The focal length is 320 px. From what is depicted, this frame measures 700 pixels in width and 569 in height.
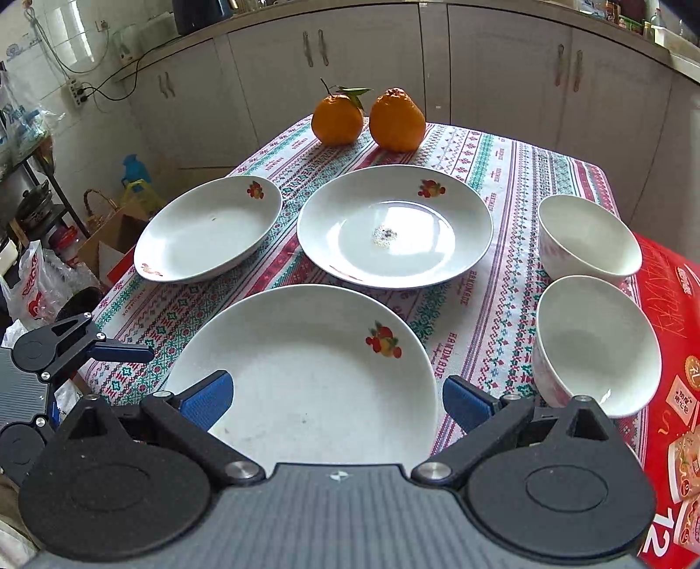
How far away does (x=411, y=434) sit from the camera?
0.176 metres

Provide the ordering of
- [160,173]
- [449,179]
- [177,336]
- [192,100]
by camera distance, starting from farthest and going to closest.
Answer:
[160,173]
[192,100]
[449,179]
[177,336]

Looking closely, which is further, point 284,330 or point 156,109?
point 156,109

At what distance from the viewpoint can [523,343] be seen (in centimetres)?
22.4

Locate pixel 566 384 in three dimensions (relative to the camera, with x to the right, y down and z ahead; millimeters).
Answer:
(167, 61, 191)

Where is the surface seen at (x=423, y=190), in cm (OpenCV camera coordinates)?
(9.4, -12.2, 33.8)

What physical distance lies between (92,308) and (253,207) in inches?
34.04

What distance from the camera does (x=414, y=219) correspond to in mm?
326

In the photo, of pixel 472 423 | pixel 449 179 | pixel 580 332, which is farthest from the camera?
pixel 449 179

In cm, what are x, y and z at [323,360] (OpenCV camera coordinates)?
(-1.1, 4.4, 23.9)

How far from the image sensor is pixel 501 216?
321 millimetres

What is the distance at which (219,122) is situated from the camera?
4.272 ft

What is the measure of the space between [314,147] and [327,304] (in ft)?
1.126

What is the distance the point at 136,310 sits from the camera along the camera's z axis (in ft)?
1.007

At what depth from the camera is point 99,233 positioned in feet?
2.924

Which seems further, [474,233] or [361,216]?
[361,216]

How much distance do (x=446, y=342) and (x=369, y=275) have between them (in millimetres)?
89

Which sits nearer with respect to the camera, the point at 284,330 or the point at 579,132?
the point at 284,330

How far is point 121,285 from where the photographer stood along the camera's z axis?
33.5cm

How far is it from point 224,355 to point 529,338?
0.239m

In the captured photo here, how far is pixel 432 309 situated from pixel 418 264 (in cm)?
4.8

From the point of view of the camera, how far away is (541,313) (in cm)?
18.6

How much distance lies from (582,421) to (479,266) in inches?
8.91
